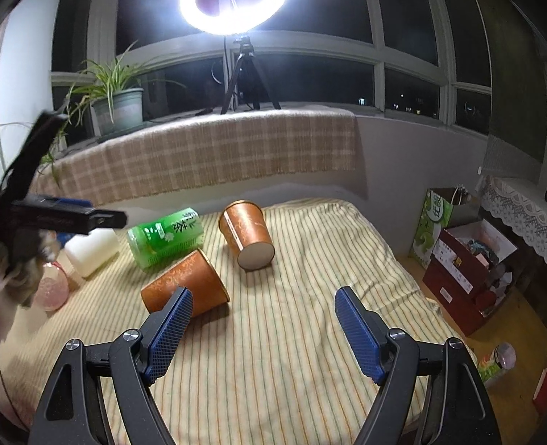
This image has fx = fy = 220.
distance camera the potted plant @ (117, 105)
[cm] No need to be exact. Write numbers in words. thirty-eight centimetres
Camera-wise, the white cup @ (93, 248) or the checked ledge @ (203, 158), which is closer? the white cup
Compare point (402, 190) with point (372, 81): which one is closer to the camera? point (402, 190)
